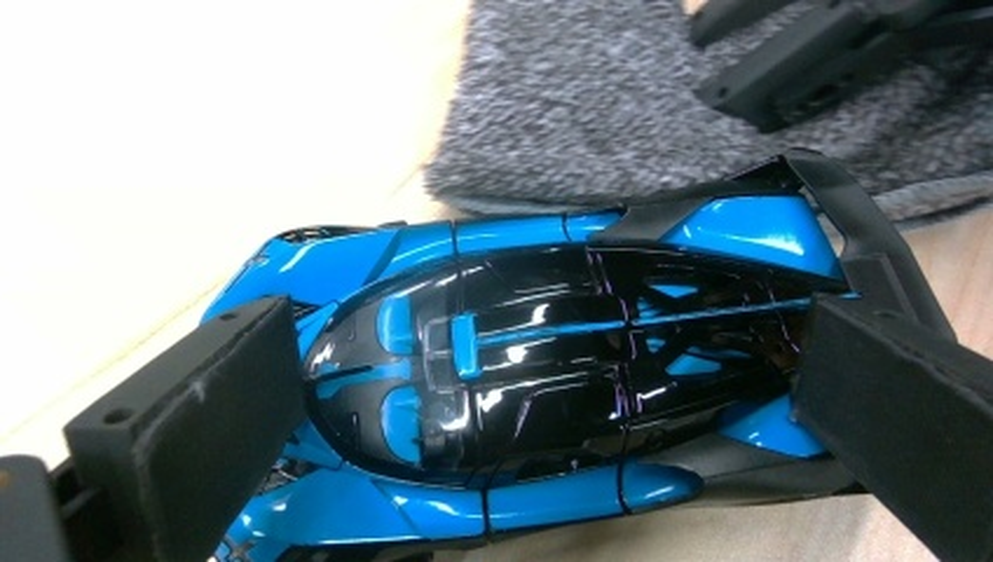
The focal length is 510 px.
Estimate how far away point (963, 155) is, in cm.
12.2
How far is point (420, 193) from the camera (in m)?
0.14
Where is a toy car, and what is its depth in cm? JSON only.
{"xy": [549, 357], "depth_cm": 8.8}
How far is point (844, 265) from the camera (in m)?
0.10
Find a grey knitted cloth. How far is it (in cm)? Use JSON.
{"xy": [581, 129], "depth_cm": 12.4}
